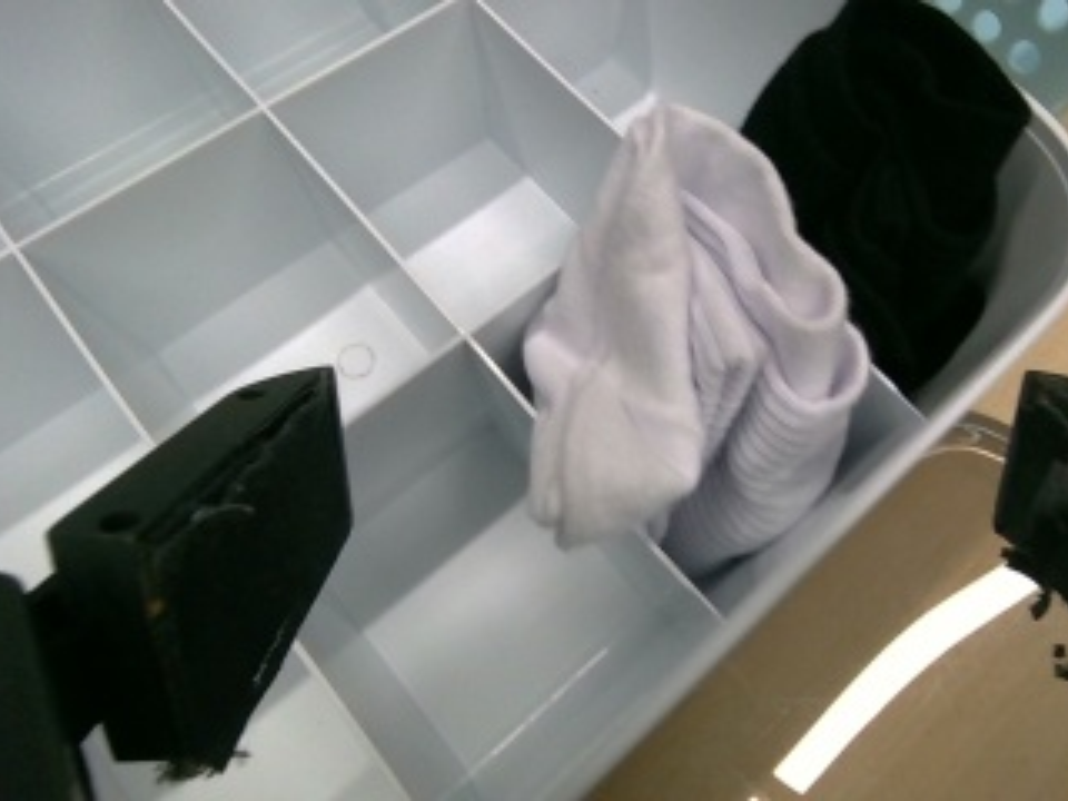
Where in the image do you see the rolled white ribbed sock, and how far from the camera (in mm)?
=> (692,378), 136 millimetres
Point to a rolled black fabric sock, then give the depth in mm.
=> (892,151), 161 millimetres
